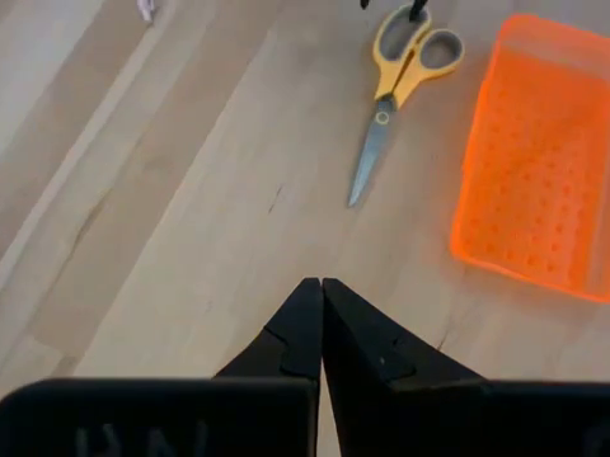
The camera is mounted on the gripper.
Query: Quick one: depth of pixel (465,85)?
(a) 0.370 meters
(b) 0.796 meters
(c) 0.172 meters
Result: a
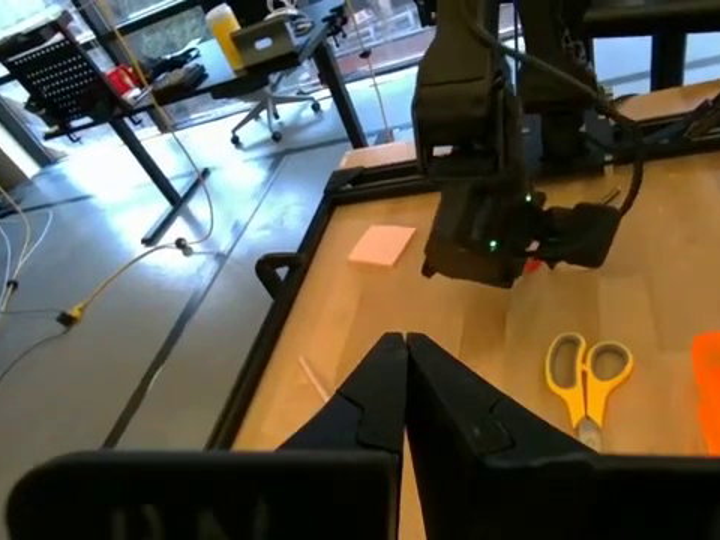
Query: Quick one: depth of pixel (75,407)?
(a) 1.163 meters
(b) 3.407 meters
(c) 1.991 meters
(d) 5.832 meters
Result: c
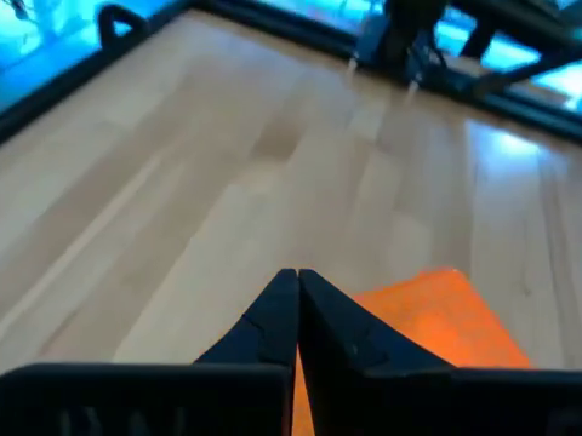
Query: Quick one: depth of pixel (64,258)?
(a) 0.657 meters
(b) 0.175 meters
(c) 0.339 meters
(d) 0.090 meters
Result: c
